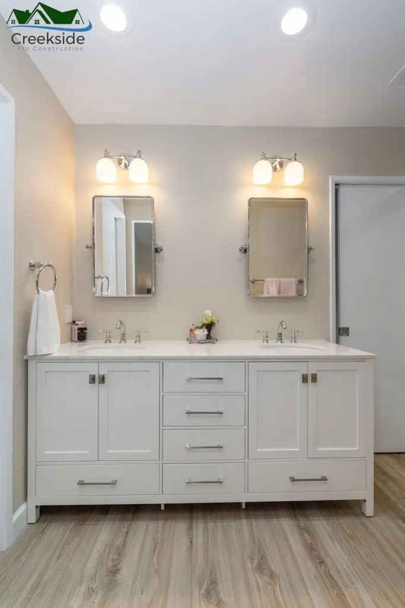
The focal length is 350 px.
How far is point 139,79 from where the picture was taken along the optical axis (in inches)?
79.1

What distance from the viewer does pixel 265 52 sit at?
181 centimetres

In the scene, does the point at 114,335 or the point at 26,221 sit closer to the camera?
the point at 26,221

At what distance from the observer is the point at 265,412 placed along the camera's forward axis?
74.2 inches

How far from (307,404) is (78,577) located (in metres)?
1.31

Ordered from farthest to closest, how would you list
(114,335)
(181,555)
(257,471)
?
(114,335)
(257,471)
(181,555)

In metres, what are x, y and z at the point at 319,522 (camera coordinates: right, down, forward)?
(0.61, 1.15, 1.83)

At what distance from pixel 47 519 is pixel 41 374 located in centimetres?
77

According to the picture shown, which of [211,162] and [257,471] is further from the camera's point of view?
[211,162]

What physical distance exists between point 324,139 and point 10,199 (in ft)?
6.86

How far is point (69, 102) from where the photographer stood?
7.30 ft

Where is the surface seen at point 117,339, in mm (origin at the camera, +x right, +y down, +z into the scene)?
(-592, 250, 2438)

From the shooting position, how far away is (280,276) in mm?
2455

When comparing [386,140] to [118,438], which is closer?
[118,438]

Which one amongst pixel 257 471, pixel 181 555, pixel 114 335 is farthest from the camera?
pixel 114 335

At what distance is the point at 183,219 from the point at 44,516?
1.97 meters

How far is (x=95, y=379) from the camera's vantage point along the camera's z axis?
184cm

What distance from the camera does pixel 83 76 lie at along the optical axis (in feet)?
6.54

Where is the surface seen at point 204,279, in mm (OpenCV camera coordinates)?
(17, -170, 2465)

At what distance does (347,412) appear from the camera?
6.24 ft

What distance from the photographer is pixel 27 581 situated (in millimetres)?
1435

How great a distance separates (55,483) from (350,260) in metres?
2.36

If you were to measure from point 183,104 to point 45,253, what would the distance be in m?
1.28
